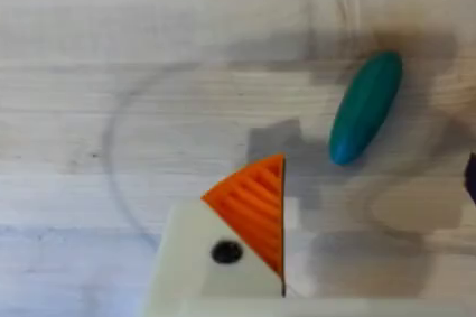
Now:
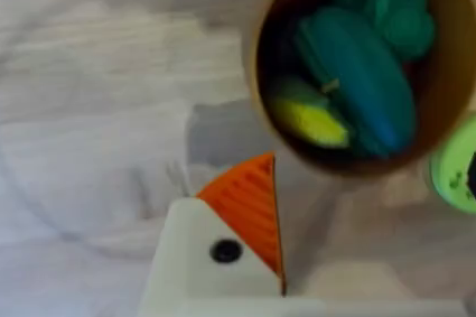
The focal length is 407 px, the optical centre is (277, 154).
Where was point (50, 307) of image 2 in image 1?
[204, 137]
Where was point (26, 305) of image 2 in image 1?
[183, 129]
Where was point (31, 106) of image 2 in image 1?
out of view
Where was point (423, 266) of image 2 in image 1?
out of view
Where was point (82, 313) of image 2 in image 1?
[231, 149]
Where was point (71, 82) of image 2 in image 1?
out of view
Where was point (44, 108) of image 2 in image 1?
out of view
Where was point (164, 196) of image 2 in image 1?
[333, 34]
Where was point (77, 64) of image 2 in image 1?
out of view
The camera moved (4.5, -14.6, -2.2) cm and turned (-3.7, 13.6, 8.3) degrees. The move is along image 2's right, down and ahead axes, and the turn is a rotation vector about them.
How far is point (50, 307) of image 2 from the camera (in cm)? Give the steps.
Match in image 1: (204, 137)
Lens distortion: small
With the camera's turn undone = (204, 137) rotated by (3.7, -13.6, -8.3) degrees = (94, 127)
Disparity in y = 127 − 307 = -180 px
Pixels from centre = 127 − 154 = -27 px
Depth = (focal length × move down − pixels from centre × move ahead) / disparity = (407 × (-14.6) − (-27) × (-2.2)) / (-180) = (-5942.2 − 59.4) / (-180) = -6001.6 / (-180) = 33.3 cm
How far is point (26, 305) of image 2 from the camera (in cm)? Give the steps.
Match in image 1: (183, 129)
Lens distortion: small
With the camera's turn undone = (183, 129) rotated by (3.7, -13.6, -8.3) degrees = (68, 122)
Disparity in y = 122 − 305 = -183 px
Pixels from centre = 122 − 154 = -32 px
Depth = (focal length × move down − pixels from centre × move ahead) / disparity = (407 × (-14.6) − (-32) × (-2.2)) / (-183) = (-5942.2 − 70.4) / (-183) = -6012.6 / (-183) = 32.9 cm
